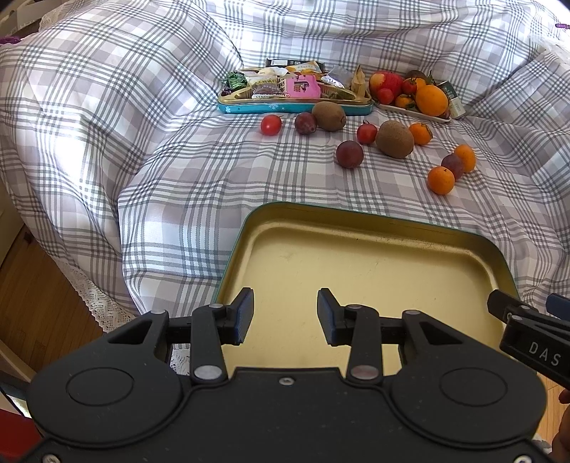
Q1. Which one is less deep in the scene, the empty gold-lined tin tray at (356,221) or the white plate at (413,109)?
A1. the empty gold-lined tin tray

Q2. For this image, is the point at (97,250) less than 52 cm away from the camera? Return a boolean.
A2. true

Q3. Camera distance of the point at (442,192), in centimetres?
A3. 31.1 cm

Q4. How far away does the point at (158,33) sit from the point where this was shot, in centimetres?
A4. 35.7 cm

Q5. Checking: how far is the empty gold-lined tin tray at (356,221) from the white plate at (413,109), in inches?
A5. 14.0 in

